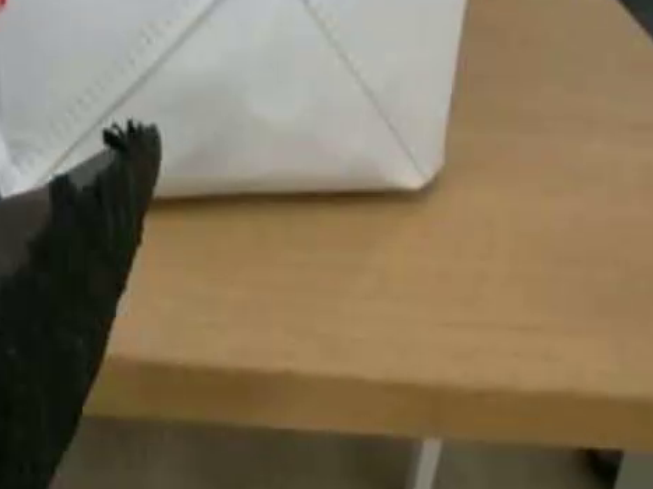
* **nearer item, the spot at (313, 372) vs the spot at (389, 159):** the spot at (313, 372)
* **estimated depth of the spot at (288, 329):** 26.7 centimeters
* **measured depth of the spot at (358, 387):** 25.3 centimeters
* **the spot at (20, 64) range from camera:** 28.5 centimeters
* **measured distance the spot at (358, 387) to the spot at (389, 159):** 10.5 centimeters
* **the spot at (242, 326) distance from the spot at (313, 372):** 3.3 centimeters
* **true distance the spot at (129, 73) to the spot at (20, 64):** 4.2 centimeters
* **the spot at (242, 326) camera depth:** 26.7 centimeters
